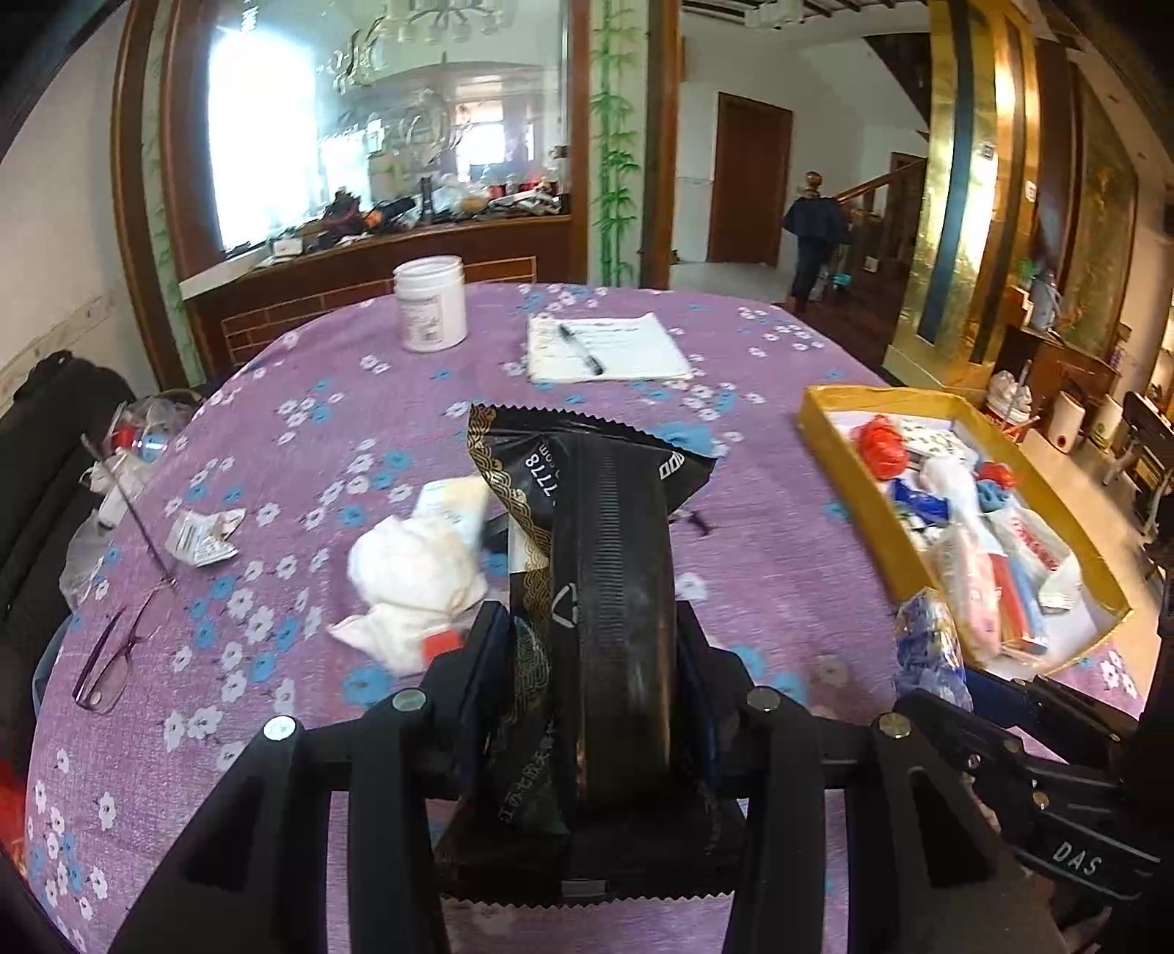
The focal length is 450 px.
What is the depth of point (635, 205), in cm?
119.2
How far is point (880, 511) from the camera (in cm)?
26.1
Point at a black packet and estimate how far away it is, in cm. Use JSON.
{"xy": [587, 580], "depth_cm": 8.8}
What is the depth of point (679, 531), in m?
0.29
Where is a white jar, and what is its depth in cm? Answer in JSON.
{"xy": [431, 302], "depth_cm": 47.8}
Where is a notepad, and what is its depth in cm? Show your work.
Location: (609, 348)
Endpoints: (526, 349), (678, 347)
Span in the image = √((678 - 526)² + (349 - 347)²) = 152 px
Actual span ≈ 18.0 cm
Distance from the camera = focal length × actual span / span in the image = 450 × 18.0 / 152 = 53.3 cm
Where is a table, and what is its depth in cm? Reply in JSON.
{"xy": [748, 543], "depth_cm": 28.2}
